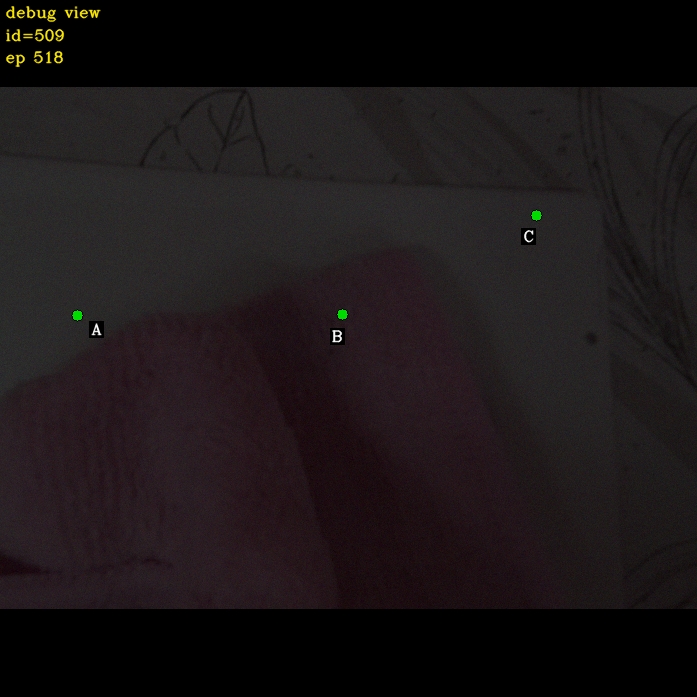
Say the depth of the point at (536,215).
15.3 cm

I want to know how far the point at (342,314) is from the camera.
13.1 cm

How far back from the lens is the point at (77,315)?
12.9 cm

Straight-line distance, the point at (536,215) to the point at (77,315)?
10.5 cm

